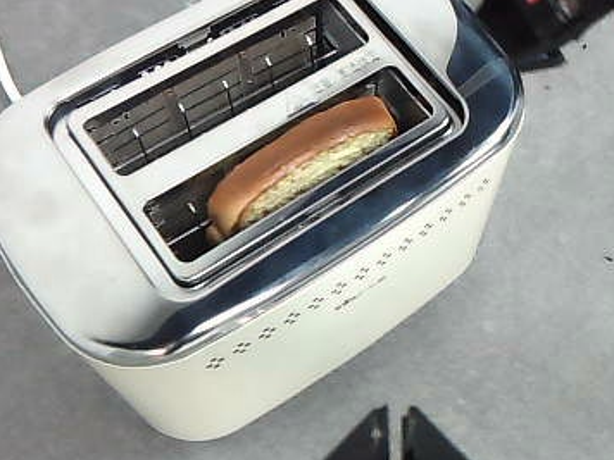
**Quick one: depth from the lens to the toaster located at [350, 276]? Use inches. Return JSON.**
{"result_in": 14.4}

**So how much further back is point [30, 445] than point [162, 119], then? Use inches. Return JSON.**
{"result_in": 3.3}

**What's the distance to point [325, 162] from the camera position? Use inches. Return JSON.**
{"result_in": 13.6}

